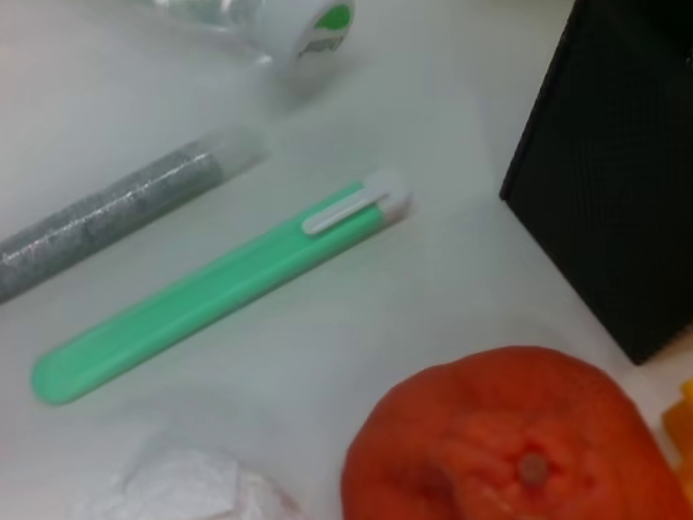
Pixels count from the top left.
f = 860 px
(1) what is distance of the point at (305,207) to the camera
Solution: 283 millimeters
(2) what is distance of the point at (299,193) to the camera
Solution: 285 millimeters
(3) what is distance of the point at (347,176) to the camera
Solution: 288 millimeters
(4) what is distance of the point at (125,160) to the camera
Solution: 288 millimeters
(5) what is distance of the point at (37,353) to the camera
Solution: 260 millimeters
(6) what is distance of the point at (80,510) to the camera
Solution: 241 millimeters
